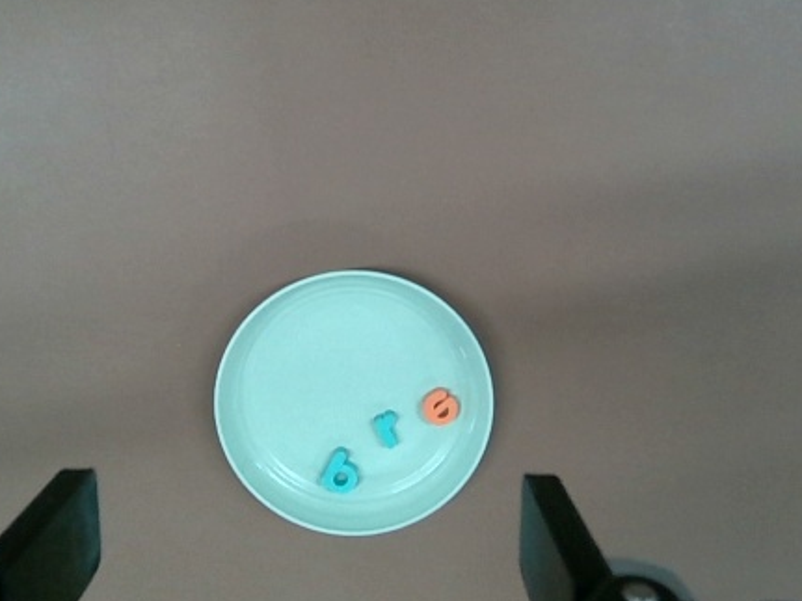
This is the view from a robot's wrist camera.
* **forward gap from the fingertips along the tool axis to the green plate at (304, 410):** 35.9 centimeters
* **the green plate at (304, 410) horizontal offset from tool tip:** 3.0 centimeters left
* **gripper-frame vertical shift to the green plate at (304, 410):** 11.8 centimeters down
